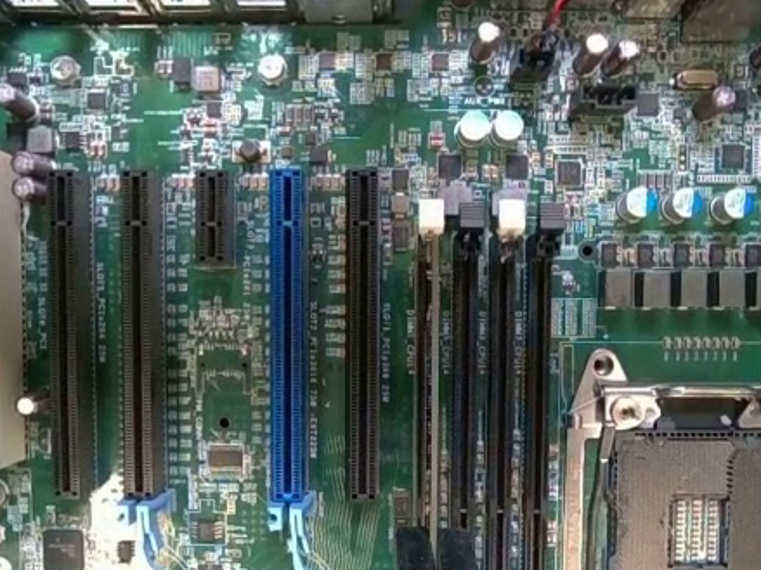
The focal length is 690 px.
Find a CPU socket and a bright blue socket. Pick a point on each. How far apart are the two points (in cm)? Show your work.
CPU socket: pixel (701, 522), depth ≈ 19.2 cm
Bright blue socket: pixel (286, 349), depth ≈ 18.8 cm
Gap across the image ≈ 12.7 cm
Depth gap = 19.2 - 18.8 = 0.4 cm
Straight-line distance = √(gap across the image² + depth gap²) = √(12.7² + 0.4²) = 12.7 cm
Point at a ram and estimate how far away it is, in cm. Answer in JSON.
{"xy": [427, 385], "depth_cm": 19.1}
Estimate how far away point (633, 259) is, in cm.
19.0
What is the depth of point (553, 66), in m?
0.19
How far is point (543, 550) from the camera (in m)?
0.19
